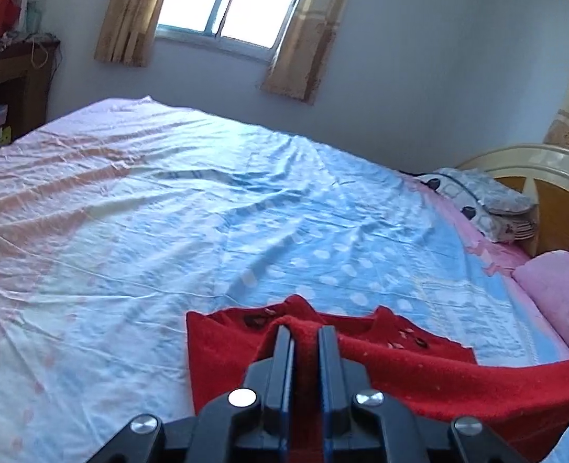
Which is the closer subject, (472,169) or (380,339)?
(380,339)

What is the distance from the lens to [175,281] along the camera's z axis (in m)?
0.374

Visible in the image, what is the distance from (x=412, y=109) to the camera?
2.033m

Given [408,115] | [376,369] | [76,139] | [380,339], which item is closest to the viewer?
[376,369]

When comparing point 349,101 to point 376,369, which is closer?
point 376,369

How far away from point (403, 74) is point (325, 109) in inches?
24.49

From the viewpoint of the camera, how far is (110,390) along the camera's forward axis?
22.6 cm

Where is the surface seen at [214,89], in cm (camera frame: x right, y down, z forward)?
(-45.9, -90.7, 187.3)

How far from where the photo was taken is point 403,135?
211.7cm

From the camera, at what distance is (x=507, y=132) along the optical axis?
1396 mm

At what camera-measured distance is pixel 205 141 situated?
881 millimetres

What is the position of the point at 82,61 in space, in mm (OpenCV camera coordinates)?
(-1362, -1151, 1599)

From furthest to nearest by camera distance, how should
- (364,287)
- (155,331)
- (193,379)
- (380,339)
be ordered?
(364,287) → (380,339) → (155,331) → (193,379)

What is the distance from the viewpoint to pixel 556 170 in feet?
3.356

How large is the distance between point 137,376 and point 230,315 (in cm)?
12.7

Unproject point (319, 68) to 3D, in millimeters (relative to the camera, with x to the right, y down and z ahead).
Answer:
(204, -1015, 1800)

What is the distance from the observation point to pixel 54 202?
399 millimetres

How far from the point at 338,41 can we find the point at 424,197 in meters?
1.259

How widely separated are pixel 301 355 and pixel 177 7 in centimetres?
225.6

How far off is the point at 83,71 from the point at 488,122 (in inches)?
102.13

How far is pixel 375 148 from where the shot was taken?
84.46 inches

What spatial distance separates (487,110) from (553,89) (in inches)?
20.19

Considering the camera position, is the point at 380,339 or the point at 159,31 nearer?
the point at 380,339
